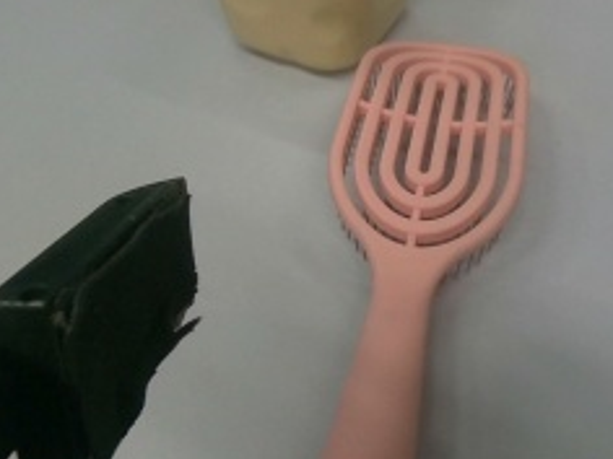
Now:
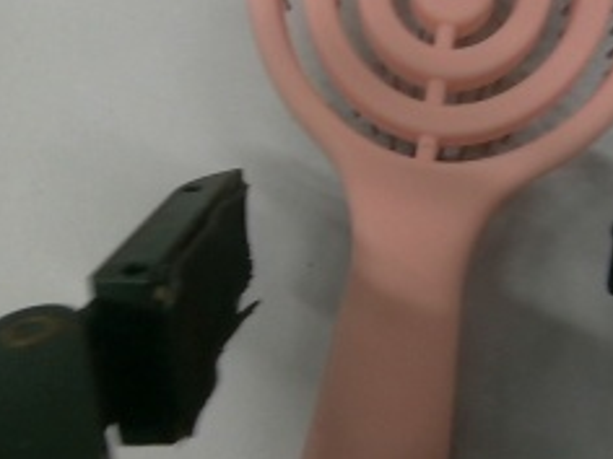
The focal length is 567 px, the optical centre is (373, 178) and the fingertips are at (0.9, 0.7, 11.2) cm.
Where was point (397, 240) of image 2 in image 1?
[395, 284]
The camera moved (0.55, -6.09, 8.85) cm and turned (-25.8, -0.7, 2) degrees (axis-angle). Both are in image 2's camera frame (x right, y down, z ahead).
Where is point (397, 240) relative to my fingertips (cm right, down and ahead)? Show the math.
Same point in image 1: (395, 284)
Lens distortion: small
Without the rotation = (395, 284) rotated by (25.8, 0.7, -2) degrees = (402, 23)
Shift in y = 23 - 240 = -217 px
Pixels from centre = 23 - 178 = -155 px
Depth = (focal length × move down - pixels from centre × move ahead) / shift = (567 × (-6.09) - (-155) × 8.85) / (-217) = (-3453.03 - (-1371.75)) / (-217) = -2081.28 / (-217) = 9.6 cm
Right of the camera = (x - centre x) × depth / focal length = (397 - 373) × 9.6 / 567 = 0.4 cm
Down from the camera = (y - centre y) × depth / focal length = (240 - 178) × 9.6 / 567 = 1.0 cm
Offset = (right, down, depth) - fingertips = (0.4, 1.0, 9.6) - (0.9, 0.7, 11.2) = (-0.5, 0.3, -1.6) cm
Would the fingertips close on that exact spot? yes
